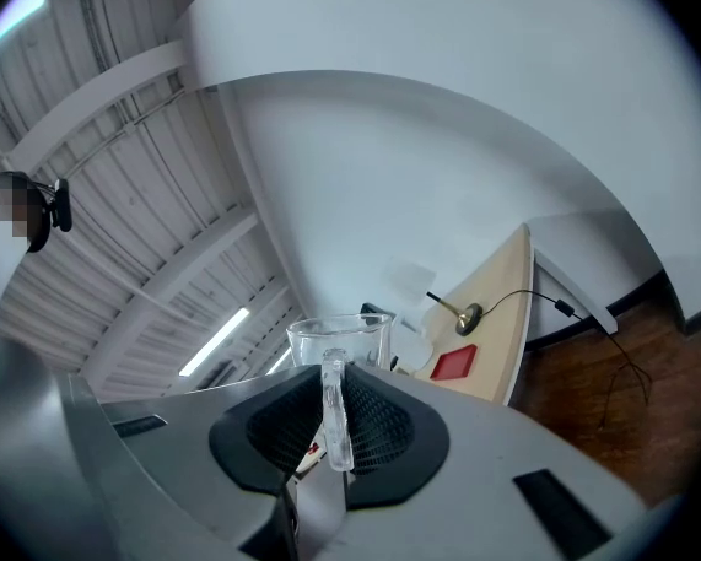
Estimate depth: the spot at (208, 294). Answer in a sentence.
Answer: The spot at (208, 294) has a depth from the camera of 232.8 centimeters.
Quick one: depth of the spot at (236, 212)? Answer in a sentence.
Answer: The spot at (236, 212) sits 191.2 centimeters from the camera.
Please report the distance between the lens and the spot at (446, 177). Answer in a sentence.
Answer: The camera sees the spot at (446, 177) at a depth of 69.7 centimeters.
